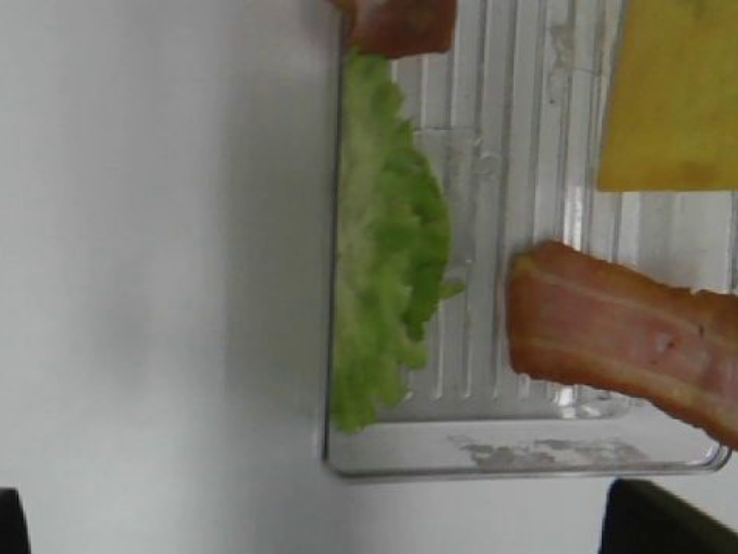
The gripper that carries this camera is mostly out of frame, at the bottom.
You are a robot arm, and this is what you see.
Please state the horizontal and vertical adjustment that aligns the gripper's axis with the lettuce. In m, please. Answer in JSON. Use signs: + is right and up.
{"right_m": 0.023, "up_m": 0.029}
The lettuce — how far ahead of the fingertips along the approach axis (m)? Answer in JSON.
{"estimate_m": 0.096}
